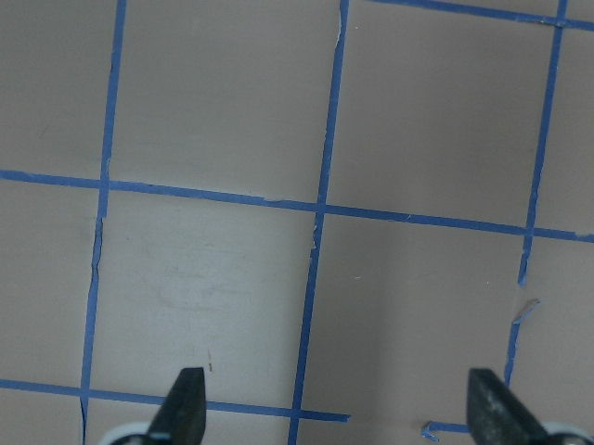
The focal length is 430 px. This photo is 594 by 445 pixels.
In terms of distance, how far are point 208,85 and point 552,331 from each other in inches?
19.12

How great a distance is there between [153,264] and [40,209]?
0.453ft

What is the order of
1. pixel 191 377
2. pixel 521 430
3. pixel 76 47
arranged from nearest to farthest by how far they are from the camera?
pixel 521 430, pixel 191 377, pixel 76 47

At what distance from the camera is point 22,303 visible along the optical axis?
479 mm

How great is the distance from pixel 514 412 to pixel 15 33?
0.566 metres

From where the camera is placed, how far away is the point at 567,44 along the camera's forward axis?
48.2 cm

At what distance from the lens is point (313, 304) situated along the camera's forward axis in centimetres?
49.0

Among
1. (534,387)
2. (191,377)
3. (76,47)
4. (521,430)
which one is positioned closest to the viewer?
(521,430)

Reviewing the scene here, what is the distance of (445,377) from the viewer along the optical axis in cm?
50.1

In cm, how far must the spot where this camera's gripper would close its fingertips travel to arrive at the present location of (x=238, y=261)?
33.5

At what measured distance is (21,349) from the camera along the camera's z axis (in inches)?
18.98

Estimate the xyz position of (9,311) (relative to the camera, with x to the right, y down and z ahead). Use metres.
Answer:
(-0.327, 0.100, 0.479)

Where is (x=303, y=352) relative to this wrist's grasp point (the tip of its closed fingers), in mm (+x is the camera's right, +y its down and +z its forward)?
(-9, 92, 333)

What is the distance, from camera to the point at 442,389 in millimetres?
501

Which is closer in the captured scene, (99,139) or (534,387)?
(99,139)

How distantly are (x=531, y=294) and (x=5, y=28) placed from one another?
0.659 meters

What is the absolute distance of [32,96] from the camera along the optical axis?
46.6 centimetres

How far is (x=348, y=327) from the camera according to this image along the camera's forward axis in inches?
19.41

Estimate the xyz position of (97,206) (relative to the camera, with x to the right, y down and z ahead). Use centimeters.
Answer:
(-22.5, -1.7, 47.6)

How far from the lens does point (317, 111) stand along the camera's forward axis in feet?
1.567

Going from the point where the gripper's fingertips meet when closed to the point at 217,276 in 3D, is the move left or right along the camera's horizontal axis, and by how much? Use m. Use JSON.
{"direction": "left", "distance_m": 0.106}

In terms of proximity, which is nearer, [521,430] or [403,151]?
[521,430]

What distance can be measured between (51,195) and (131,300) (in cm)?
14.6

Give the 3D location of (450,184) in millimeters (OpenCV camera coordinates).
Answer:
(170, -43, 487)

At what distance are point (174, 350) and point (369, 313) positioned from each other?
22.7 centimetres

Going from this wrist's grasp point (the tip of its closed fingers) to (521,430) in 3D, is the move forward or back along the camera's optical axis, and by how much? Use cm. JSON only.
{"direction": "back", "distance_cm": 5.0}
